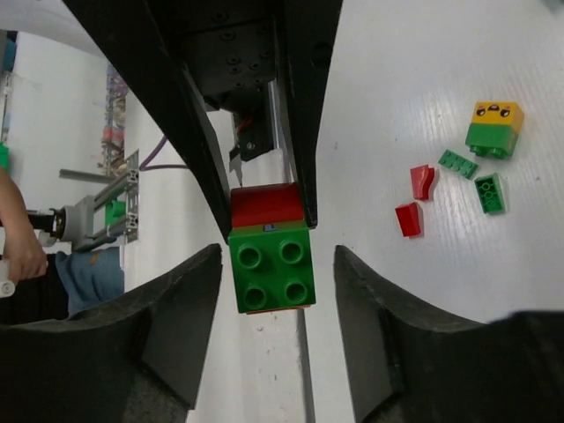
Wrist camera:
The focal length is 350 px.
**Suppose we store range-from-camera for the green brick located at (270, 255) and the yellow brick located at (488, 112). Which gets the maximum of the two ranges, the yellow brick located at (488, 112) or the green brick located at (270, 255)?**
the yellow brick

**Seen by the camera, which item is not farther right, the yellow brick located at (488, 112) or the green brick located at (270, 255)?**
the green brick

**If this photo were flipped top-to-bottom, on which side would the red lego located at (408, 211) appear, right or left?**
right

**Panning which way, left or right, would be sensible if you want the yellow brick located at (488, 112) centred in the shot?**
right

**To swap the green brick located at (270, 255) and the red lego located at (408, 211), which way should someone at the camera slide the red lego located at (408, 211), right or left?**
left

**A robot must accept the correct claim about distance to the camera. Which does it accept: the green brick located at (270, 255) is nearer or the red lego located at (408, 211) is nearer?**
the green brick is nearer

